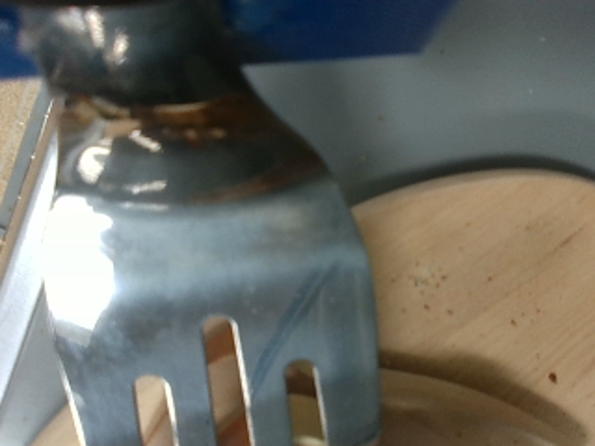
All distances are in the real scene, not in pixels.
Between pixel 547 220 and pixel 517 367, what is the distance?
35mm

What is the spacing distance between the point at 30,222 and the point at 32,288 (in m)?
0.02

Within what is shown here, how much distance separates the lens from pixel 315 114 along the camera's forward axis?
13.0 cm

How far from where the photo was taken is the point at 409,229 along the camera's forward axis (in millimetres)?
121

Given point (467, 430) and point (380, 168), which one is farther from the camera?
point (380, 168)

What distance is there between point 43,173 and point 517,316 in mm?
110

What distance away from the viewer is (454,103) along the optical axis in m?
0.13

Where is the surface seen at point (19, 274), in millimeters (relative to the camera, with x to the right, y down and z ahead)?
(-65, 12, 131)

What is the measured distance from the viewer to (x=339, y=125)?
131mm

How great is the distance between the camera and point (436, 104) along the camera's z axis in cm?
13.3

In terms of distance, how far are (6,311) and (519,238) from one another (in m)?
0.12

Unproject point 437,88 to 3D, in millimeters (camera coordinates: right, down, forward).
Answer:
(31, -31, 133)

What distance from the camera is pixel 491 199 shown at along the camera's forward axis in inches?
4.78

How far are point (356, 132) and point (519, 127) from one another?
0.04m

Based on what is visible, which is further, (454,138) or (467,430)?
(454,138)

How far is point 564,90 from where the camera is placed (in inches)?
5.39

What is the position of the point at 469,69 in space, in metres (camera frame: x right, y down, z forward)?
(0.038, -0.035, 0.133)

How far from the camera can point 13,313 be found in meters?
0.13

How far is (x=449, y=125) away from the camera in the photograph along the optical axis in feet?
0.44
